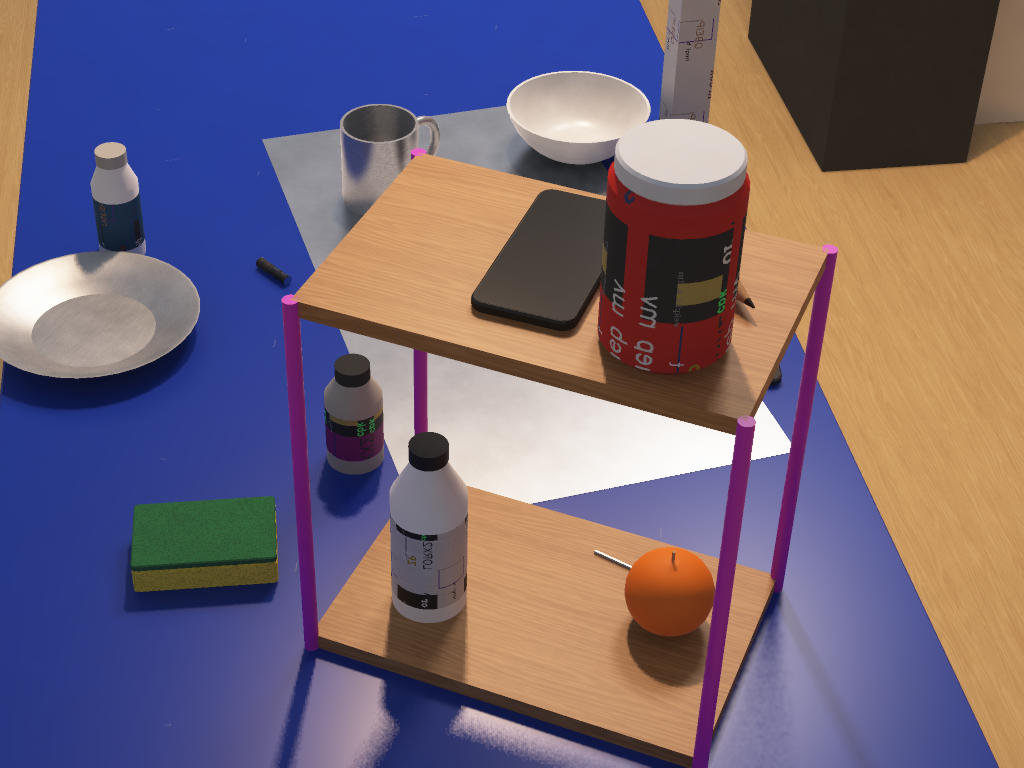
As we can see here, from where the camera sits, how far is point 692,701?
1.355m

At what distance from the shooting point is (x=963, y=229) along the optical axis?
3.346m

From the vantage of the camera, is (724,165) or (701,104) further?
(701,104)

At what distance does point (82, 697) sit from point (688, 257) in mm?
595

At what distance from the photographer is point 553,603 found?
1432 mm

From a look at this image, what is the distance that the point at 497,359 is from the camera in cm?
116.5

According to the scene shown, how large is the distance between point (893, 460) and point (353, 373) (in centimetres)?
150.4

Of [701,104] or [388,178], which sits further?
[701,104]

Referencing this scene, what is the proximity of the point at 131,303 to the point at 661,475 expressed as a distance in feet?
1.797

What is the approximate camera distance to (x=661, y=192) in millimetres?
1066

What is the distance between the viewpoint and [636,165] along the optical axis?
107.7cm

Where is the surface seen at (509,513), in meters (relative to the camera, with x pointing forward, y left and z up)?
(1.513, 0.002, -0.108)

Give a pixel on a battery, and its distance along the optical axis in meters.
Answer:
(273,271), 1.787 meters

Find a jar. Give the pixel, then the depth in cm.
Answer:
(672,245), 108.3 cm

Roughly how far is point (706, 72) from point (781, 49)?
179.1cm

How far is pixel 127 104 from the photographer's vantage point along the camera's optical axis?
6.738 ft

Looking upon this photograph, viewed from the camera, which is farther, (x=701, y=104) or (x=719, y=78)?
(x=719, y=78)

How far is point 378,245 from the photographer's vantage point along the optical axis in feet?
4.123

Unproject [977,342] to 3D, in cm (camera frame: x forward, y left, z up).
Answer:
(307.3, -78.7, 7.0)
